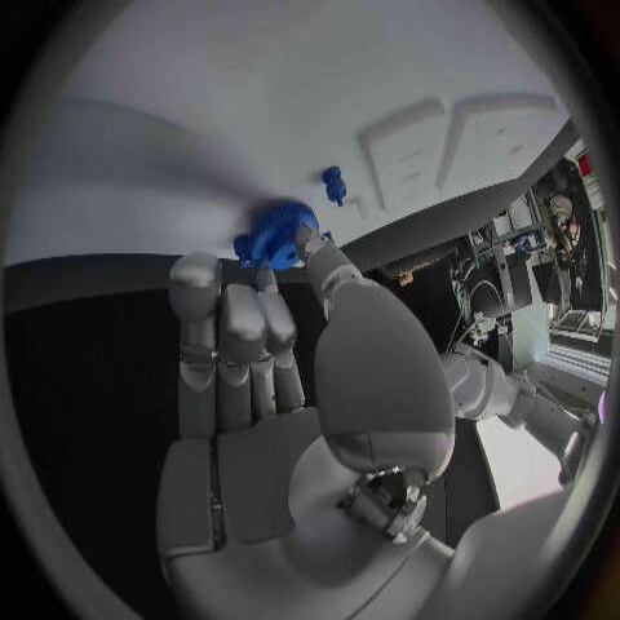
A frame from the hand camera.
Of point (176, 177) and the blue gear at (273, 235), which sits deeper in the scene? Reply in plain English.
The blue gear at (273, 235) is farther.
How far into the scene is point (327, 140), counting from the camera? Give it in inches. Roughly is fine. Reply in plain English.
3 inches or so.
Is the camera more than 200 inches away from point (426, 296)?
No.
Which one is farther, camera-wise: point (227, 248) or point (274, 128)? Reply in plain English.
Point (227, 248) is more distant.
